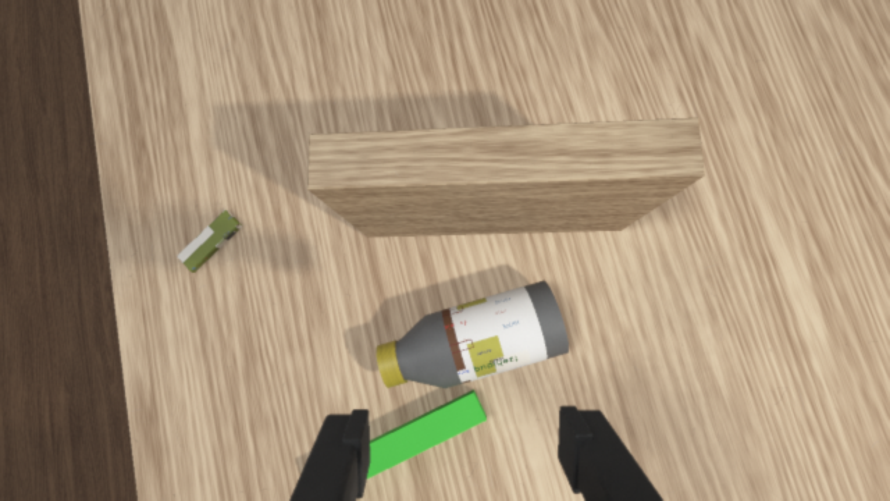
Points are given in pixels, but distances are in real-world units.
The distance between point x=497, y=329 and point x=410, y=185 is 11.5 centimeters.
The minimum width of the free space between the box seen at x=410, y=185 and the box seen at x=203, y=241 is 10.1 centimeters.
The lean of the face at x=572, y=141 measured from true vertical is 90°.
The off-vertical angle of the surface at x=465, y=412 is 90°.
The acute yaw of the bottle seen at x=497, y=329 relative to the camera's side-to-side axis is 16°.
